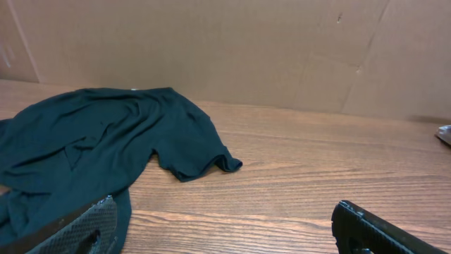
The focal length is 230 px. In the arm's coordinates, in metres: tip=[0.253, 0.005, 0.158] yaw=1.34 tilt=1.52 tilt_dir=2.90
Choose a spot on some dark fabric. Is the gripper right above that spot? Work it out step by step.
Dark fabric: pixel (80, 141)
Where the gripper would land: below the image
Offset right in the image ~ -0.217 m
Offset up in the image ~ 0.246 m
Image right, in the arm's axes = (cos(yaw), sin(yaw)) = (cos(1.34), sin(1.34)) = (0.229, 0.973)
Image up, in the arm's axes = (-sin(yaw), cos(yaw)) = (-0.973, 0.229)
Move = offset right * image right + offset up * image up = -0.217 * (0.229, 0.973) + 0.246 * (-0.973, 0.229) = (-0.289, -0.155) m
New position = tip + move = (0.253, 0.005) + (-0.289, -0.155) = (-0.036, -0.150) m
Distance to move = sqrt((-0.289)**2 + (-0.155)**2) = 0.328 m
Lined up (within 0.02 m)? 0.328 >= 0.02, so no
